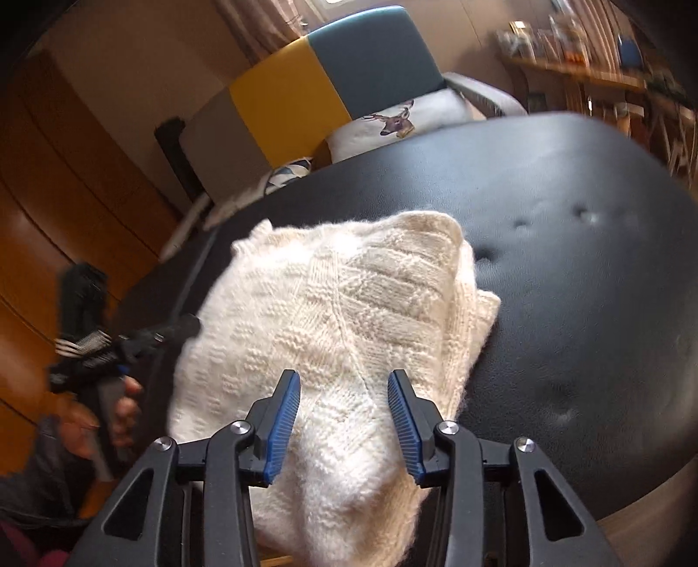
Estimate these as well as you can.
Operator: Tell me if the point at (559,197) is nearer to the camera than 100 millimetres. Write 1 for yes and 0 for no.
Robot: 0
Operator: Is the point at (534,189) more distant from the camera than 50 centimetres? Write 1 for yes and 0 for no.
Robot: 0
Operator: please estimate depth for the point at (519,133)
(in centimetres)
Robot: approximately 31.9 centimetres
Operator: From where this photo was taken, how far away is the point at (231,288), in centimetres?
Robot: approximately 23.3 centimetres
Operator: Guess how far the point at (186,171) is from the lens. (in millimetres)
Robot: approximately 1082 millimetres
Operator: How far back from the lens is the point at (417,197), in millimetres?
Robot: approximately 328 millimetres
